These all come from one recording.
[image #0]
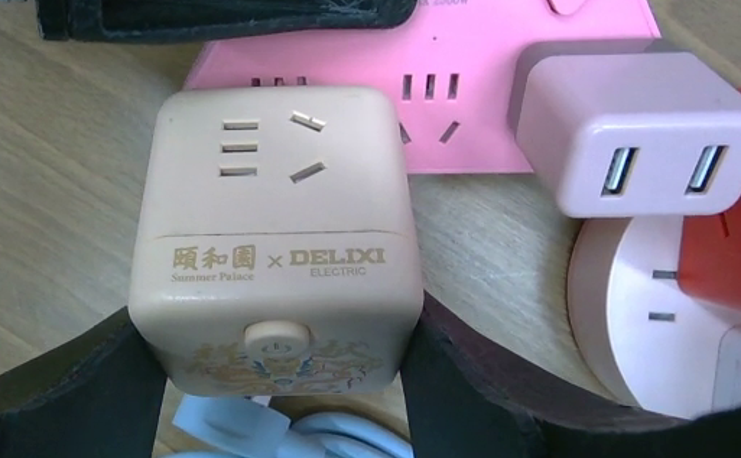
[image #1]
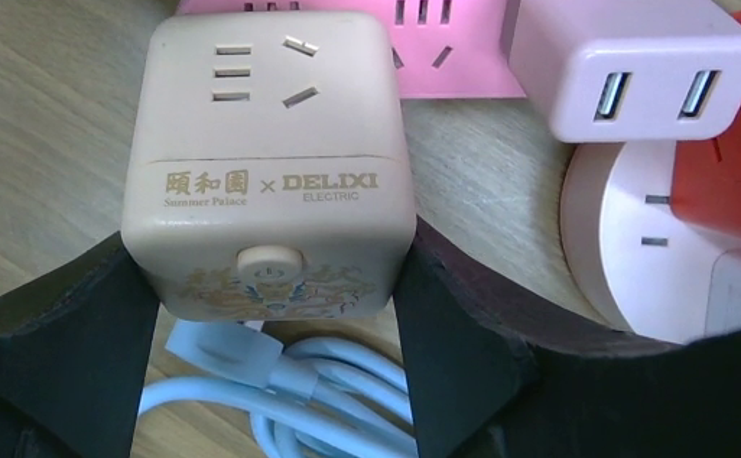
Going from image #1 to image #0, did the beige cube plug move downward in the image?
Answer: yes
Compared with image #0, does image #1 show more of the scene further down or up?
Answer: down
